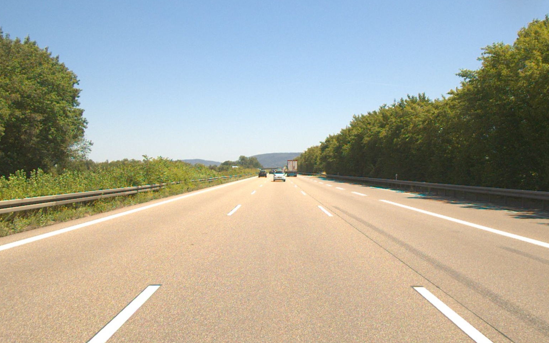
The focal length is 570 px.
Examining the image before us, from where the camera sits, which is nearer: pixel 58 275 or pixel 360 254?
pixel 58 275

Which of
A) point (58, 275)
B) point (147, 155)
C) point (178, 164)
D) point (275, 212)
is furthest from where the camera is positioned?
point (178, 164)

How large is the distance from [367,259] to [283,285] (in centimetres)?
255

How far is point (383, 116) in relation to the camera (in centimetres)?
6738

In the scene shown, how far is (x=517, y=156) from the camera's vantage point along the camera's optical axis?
1237 inches

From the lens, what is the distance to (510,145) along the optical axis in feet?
110

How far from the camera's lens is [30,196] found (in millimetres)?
15976

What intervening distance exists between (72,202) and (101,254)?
9.80 meters

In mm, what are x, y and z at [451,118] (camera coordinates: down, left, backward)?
(-3514, -12369, -39772)

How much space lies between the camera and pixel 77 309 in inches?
247

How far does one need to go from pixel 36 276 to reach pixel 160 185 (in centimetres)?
2503

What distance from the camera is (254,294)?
694 centimetres

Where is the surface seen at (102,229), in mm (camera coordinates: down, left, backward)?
(1395, 4330, -14559)

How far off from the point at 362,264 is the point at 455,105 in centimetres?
3329

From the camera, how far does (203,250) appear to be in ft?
35.4

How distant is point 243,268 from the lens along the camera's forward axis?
350 inches

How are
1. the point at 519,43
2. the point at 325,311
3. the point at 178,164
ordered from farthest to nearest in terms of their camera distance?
the point at 178,164
the point at 519,43
the point at 325,311

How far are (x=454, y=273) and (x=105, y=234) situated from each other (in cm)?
836

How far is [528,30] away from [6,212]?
25.4 metres

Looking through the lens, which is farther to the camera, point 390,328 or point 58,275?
point 58,275

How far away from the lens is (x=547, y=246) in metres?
11.6

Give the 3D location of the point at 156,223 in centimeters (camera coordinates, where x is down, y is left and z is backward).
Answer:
(140, 334, -1633)

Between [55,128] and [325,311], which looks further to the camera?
[55,128]
